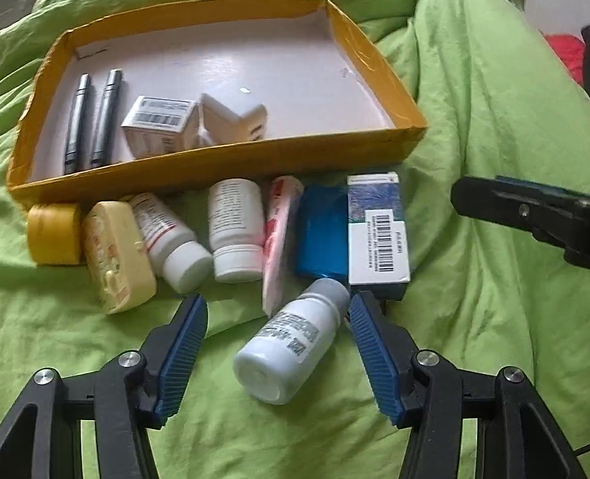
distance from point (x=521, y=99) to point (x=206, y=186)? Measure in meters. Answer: 0.269m.
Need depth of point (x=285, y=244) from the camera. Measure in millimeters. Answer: 180mm.
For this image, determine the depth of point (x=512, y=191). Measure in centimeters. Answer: 10.4cm.
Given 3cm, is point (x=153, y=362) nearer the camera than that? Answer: No.
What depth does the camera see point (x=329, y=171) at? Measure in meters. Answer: 0.230m.
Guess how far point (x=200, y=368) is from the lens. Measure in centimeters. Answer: 15.6cm.
